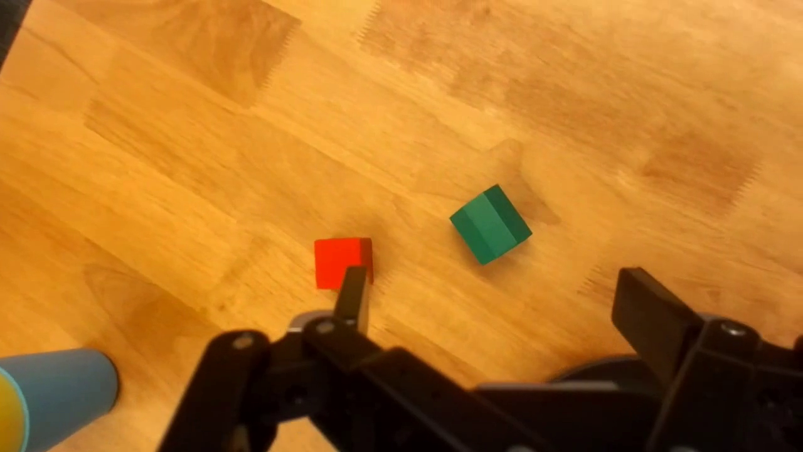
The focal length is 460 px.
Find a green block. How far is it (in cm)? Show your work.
Position in the image: (491, 225)
Opposite edges: (472, 200), (508, 251)
Size in the image = sqrt((508 - 472)^2 + (251 - 200)^2) = 62 px
True size: about 3.8 cm
Depth = focal length * true size / size in the image = 460 * 3.8 / 62 = 28.2 cm
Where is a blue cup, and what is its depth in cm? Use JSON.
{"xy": [69, 393], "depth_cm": 32.0}
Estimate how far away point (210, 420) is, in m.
0.084
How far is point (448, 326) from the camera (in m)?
0.319
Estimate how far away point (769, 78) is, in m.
0.285
